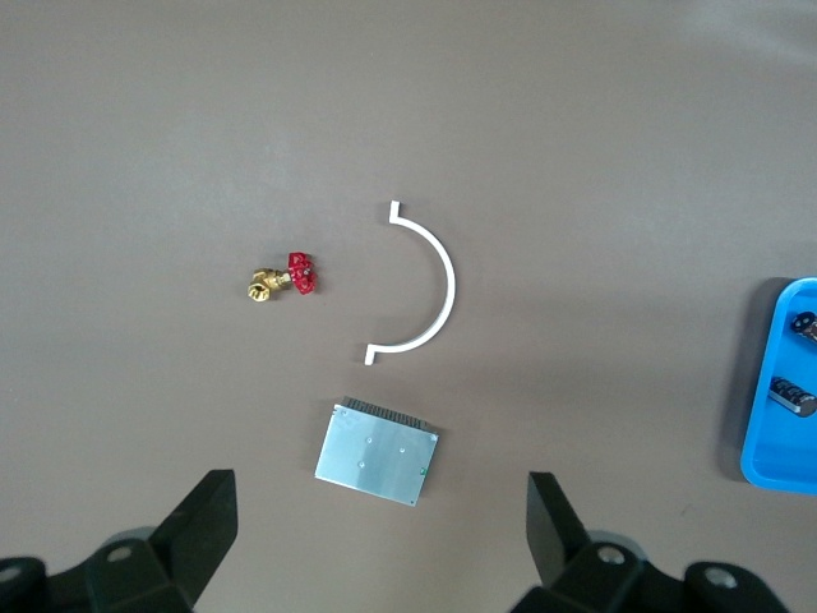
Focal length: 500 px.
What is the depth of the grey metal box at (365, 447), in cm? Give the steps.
True span ≈ 13.2 cm
Edge pixels: (326, 435), (430, 467)
Apparent span = √((430 − 326)² + (467 − 435)²) = 109 px
Distance = focal length × true span / apparent span = 500 × 13.2 / 109 = 60.6 cm
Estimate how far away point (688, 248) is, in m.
0.598
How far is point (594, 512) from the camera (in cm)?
64.5
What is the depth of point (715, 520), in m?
0.644
